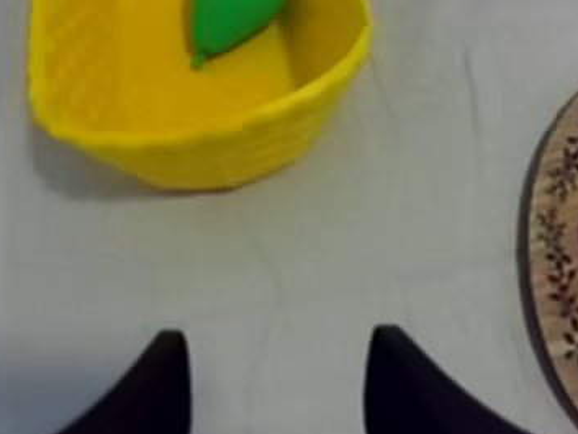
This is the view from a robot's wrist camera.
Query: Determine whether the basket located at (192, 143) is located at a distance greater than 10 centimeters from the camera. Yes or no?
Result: yes
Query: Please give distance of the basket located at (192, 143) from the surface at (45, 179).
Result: Straight line: 17.5 centimeters.
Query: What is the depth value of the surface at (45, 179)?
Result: Maybe 43.3 centimeters.
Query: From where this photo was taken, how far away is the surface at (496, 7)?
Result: Approximately 46.1 centimeters.
